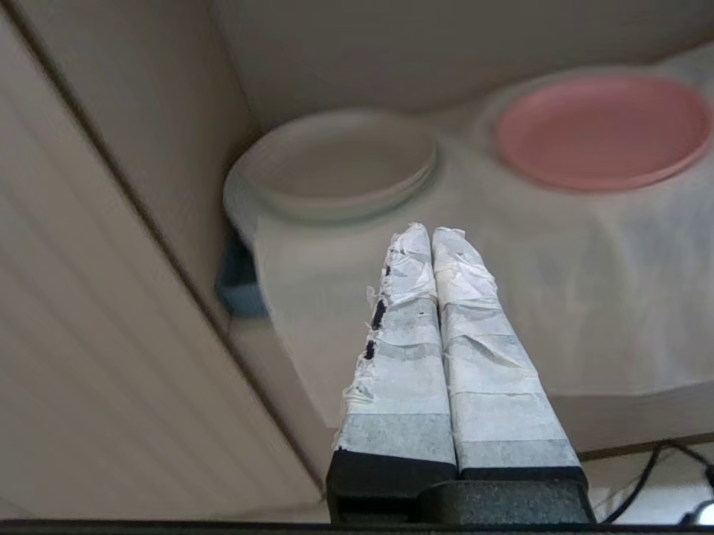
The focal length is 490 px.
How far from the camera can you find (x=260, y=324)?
1.564 ft

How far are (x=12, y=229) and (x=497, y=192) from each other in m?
0.397

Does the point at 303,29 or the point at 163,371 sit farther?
the point at 303,29

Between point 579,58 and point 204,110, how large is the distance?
1.565 feet

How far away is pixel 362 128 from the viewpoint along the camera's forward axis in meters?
0.571

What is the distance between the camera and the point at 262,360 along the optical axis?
0.501 meters

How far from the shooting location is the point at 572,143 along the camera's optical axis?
1.588ft

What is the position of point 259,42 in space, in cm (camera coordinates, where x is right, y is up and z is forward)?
(-12.4, 29.1, 64.0)

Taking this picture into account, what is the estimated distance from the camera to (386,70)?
651 millimetres

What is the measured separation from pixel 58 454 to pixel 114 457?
0.064m

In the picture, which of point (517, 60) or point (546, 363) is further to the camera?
point (517, 60)

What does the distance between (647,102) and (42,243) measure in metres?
0.573

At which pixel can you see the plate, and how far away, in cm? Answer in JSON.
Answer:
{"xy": [602, 130], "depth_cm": 48.6}

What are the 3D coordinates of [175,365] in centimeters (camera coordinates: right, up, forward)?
(-17.3, -9.4, 47.5)

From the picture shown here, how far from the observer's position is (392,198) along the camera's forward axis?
44.6 centimetres

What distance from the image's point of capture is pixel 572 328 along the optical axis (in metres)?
0.456

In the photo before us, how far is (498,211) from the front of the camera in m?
0.447

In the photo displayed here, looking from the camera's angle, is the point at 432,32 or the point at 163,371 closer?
the point at 163,371
